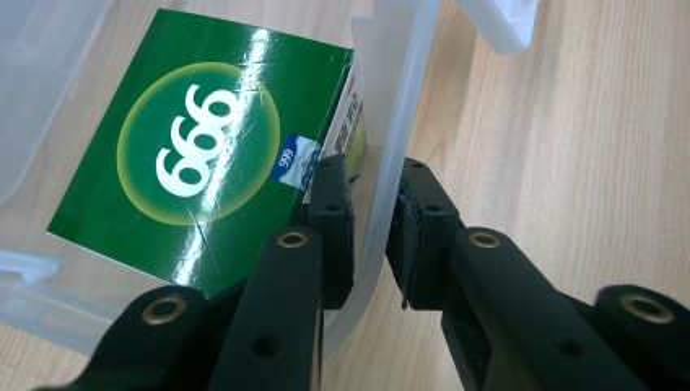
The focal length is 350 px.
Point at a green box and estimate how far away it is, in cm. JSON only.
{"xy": [191, 180], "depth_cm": 10.4}
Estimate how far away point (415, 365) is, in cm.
15.8
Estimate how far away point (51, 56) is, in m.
0.227
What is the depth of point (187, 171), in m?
0.105
